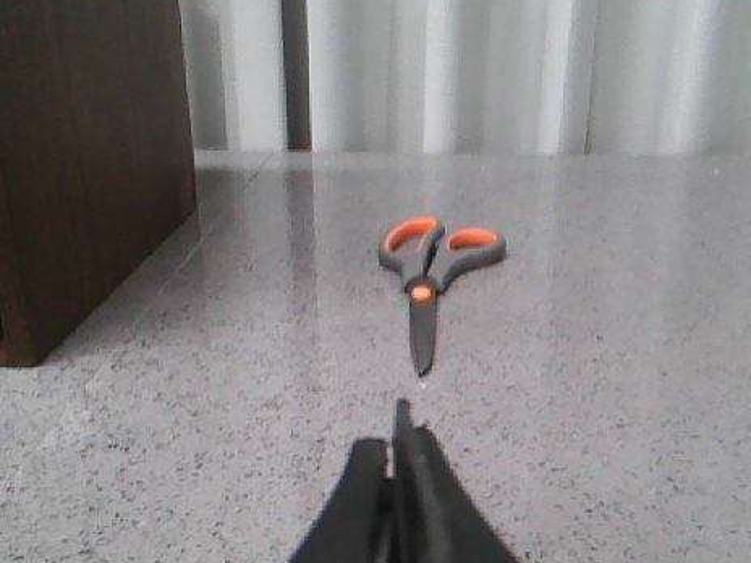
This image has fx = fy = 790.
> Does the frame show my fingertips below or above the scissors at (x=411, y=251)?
In the frame, the fingertips are below the scissors at (x=411, y=251).
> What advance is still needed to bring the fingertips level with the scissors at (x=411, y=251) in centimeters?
38.0 centimetres more.
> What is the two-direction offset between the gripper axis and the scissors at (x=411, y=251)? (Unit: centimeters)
You'd move 1.2 centimetres right and 9.1 centimetres down.
